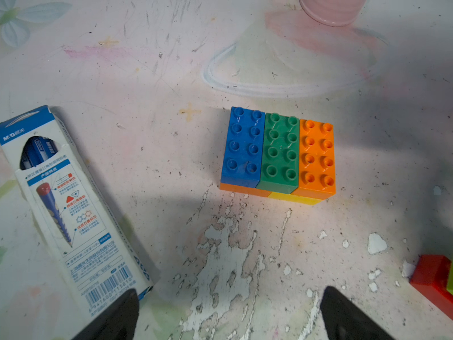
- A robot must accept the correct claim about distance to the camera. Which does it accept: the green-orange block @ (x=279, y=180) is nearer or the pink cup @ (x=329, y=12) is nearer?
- The green-orange block is nearer
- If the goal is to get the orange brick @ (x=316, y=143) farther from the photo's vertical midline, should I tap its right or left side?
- Left
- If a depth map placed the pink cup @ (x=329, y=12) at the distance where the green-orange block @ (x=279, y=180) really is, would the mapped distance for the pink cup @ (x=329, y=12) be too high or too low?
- Too low
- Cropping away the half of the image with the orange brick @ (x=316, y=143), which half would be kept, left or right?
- Left
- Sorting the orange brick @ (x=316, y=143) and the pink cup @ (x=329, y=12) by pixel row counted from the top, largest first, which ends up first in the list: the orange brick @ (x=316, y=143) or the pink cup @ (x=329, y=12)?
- The orange brick
